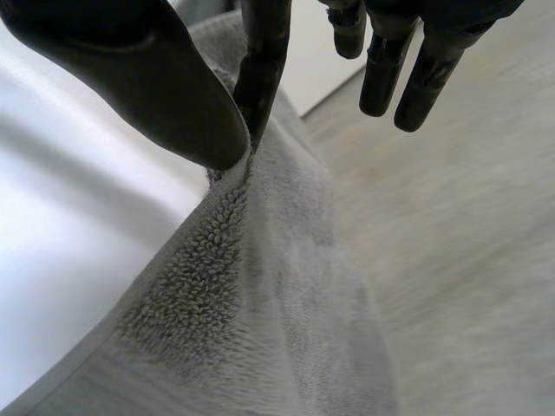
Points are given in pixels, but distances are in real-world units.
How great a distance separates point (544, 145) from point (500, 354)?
0.373 meters

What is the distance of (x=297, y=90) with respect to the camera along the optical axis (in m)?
0.906

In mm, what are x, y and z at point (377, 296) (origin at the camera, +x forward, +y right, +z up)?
(633, 191, -170)

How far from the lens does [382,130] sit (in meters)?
0.807

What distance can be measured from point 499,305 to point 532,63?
499mm

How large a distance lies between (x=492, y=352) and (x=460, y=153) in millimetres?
368

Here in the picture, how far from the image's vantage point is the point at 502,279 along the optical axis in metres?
0.541

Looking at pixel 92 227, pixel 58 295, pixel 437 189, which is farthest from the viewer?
pixel 437 189

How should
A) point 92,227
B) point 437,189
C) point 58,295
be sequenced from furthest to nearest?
1. point 437,189
2. point 92,227
3. point 58,295

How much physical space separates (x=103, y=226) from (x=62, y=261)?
10.6 centimetres

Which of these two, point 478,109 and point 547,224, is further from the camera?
point 478,109

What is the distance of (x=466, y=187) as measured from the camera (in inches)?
25.18

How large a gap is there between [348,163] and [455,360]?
18.13 inches

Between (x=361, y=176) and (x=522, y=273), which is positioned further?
(x=361, y=176)

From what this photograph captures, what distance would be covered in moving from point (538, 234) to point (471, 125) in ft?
0.848

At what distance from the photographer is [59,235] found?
471mm

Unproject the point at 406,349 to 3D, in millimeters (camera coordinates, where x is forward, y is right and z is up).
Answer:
(567, 220, -241)

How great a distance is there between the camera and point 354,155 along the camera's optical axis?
818 millimetres

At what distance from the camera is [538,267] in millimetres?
523

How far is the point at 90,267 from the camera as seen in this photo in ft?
1.586

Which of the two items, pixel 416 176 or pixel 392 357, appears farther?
pixel 416 176

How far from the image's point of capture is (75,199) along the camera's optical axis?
0.533 meters

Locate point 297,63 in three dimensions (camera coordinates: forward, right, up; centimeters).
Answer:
(84.9, 5.8, 35.3)
